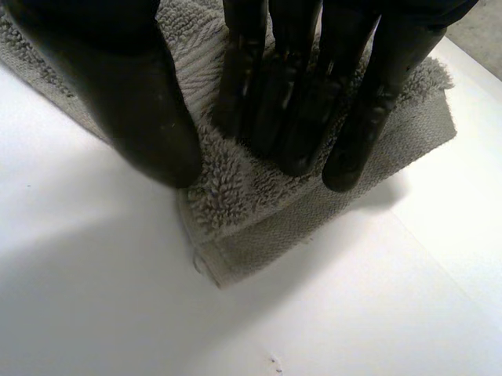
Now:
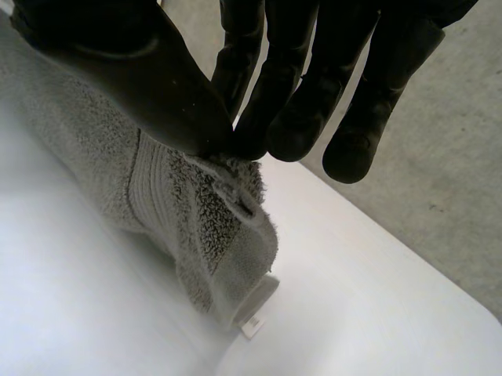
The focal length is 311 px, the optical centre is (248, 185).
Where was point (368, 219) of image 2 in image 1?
[497, 80]
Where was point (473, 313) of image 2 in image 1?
out of view
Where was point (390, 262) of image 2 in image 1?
out of view
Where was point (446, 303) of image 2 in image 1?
out of view
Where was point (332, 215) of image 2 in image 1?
[454, 61]
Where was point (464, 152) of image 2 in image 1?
out of view
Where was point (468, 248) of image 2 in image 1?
out of view
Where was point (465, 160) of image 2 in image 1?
out of view
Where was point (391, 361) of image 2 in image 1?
out of view
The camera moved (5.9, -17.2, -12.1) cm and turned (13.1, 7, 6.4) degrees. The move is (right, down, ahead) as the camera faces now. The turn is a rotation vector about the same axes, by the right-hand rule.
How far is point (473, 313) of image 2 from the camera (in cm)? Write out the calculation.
In image 1: out of view, so can't triangulate
Depth ≈ 57.7 cm
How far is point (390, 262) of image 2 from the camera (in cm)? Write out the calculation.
In image 1: out of view, so can't triangulate
Depth ≈ 60.9 cm
